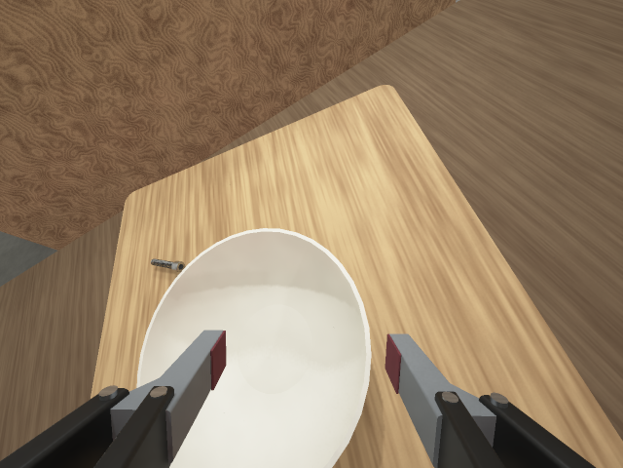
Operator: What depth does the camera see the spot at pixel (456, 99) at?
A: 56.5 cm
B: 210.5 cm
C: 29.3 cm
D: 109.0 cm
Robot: C
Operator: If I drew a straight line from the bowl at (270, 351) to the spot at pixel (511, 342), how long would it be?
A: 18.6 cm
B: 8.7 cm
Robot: A
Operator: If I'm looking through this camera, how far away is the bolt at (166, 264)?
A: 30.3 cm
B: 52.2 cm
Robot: A
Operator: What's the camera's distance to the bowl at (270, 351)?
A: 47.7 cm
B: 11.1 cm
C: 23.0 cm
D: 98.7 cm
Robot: C
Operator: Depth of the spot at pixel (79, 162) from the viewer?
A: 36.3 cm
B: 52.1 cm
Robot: B
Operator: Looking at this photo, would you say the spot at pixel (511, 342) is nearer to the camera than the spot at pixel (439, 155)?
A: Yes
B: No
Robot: A
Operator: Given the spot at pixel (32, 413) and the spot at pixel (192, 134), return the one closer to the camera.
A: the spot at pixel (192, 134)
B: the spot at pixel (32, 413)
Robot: B
